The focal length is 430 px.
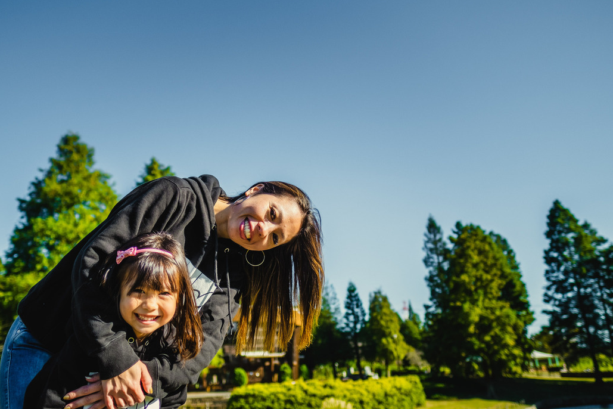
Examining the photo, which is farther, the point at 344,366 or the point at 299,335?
the point at 344,366

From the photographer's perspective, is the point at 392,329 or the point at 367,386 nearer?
the point at 367,386

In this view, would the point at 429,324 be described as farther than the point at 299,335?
Yes

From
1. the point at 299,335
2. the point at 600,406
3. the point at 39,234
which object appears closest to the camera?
the point at 299,335

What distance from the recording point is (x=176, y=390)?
1.70m

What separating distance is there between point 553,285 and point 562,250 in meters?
2.96

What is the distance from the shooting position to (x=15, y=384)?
1455mm

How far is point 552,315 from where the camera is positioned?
36447 mm

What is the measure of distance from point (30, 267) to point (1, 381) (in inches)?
632

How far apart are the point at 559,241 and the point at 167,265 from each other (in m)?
41.3

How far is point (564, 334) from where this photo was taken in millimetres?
35682

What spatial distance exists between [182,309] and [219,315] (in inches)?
11.1

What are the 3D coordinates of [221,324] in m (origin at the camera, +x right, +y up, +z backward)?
(-0.40, -0.56, -1.95)

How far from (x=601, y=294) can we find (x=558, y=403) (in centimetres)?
1190

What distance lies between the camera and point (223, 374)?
110ft

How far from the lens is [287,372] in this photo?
30145 mm

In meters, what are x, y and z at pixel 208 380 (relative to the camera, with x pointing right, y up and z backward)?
(-7.36, -13.11, -31.09)

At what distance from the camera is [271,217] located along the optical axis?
2.03m

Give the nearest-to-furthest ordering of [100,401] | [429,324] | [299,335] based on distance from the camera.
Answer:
1. [100,401]
2. [299,335]
3. [429,324]

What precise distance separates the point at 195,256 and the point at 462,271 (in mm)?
33260

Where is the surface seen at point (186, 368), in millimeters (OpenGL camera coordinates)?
(-479, -653, -1658)

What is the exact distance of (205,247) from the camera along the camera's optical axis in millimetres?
1964

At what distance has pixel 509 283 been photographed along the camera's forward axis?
3743cm
